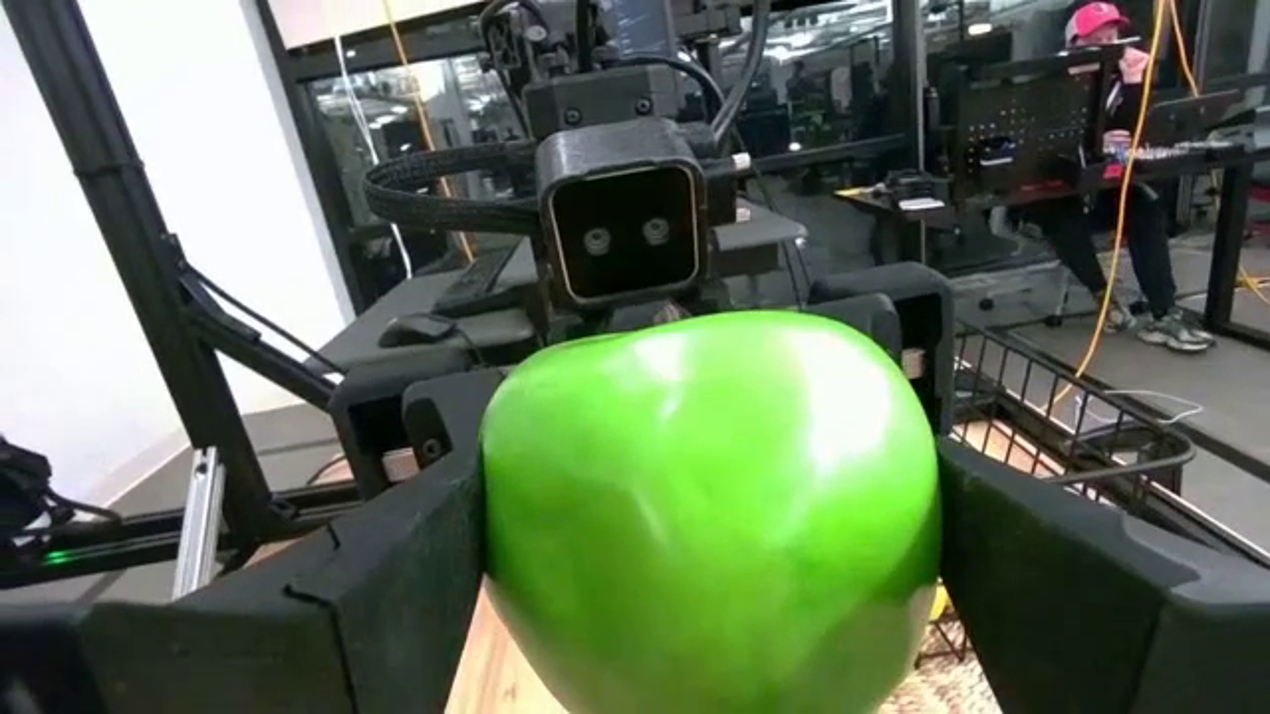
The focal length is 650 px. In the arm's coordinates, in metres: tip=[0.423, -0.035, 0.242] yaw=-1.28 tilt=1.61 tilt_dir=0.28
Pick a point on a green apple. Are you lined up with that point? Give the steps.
Green apple: pixel (707, 445)
Going straight down, the gripper lands at: (710, 466)
Error right in the image ≈ 0.000 m
Error up in the image ≈ -0.022 m, after correcting for the viewing angle (in raw pixels, the point is above the landing spot)
Image right, in the arm's axes = (cos(yaw), sin(yaw)) = (cos(-1.28), sin(-1.28)) = (0.287, -0.958)
Image up, in the arm's axes = (-sin(yaw), cos(yaw)) = (0.958, 0.287)
Move = error right × image right + error up × image up = 0.000 × (0.287, -0.958) + (-0.022) × (0.958, 0.287) = (-0.021, -0.006) m
Goal = tip + move = (0.423, -0.035) + (-0.021, -0.006) = (0.402, -0.041) m
Distance to move = √((-0.021)² + (-0.006)²) = 0.022 m
Lined up (within 0.02 m)? 0.022 ≥ 0.02, so no
